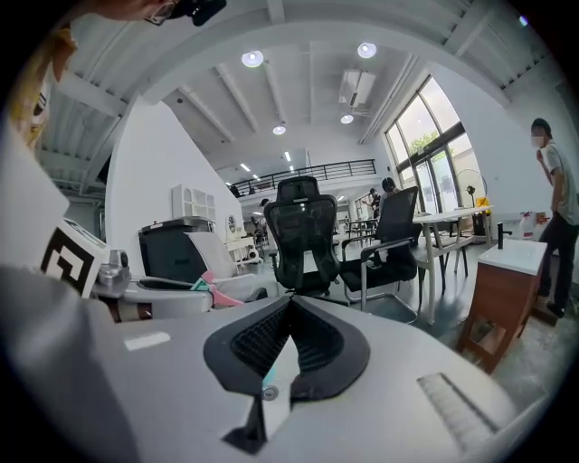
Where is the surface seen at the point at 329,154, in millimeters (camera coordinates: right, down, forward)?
(1715, -3347, 5505)

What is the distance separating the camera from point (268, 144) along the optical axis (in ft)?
18.661

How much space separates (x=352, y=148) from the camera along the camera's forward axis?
17.419ft

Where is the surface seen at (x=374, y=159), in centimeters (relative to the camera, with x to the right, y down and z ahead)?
(364.7, -307.0, 508.2)

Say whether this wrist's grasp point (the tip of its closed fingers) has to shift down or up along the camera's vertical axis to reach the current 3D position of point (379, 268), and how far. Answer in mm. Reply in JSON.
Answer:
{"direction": "down", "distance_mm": 219}

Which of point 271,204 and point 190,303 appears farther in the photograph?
point 271,204

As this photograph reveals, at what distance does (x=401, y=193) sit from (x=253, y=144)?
6668mm

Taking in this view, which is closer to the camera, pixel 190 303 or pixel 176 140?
pixel 190 303

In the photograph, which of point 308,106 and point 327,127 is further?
point 327,127

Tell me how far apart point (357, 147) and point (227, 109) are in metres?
5.841

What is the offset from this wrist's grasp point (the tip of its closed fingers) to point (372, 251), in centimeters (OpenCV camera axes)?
(45.4, 7.2, 57.6)

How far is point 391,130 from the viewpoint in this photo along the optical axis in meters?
3.719

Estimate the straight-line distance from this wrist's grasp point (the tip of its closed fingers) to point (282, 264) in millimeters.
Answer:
915

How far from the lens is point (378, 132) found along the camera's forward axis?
4.176 metres

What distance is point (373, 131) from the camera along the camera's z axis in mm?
4268

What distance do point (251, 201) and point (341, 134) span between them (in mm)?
5198

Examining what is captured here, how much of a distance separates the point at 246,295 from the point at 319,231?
2.131ft

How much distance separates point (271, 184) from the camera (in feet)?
20.944

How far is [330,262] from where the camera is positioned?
97.7cm

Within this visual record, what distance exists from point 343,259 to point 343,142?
619.2 cm

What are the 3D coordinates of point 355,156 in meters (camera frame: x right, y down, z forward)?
(2.846, -3.231, 5.340)

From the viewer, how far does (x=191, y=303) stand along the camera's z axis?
0.363 ft

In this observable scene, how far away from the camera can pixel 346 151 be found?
5.372 meters

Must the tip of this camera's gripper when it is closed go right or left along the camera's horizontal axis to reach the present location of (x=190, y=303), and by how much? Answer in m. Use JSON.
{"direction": "left", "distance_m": 0.095}

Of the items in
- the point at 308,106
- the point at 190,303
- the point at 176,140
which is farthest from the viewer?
the point at 308,106

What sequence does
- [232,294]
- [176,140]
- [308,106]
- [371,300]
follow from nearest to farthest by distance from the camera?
1. [232,294]
2. [371,300]
3. [176,140]
4. [308,106]

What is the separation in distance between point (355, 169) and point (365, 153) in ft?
3.296
